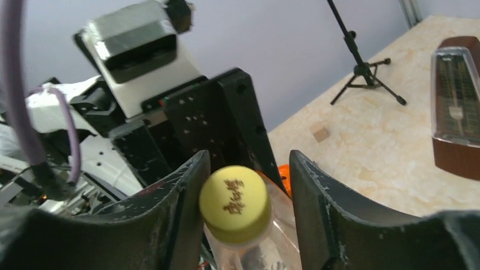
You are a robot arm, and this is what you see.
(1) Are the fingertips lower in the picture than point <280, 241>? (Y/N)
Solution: N
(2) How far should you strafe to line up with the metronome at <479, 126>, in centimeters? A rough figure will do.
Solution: 29 right
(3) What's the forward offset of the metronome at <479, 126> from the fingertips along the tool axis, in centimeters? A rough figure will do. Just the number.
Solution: 14
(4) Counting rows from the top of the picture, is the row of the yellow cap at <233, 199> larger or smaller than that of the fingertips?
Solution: larger
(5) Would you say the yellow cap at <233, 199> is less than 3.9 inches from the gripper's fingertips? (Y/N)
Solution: Y
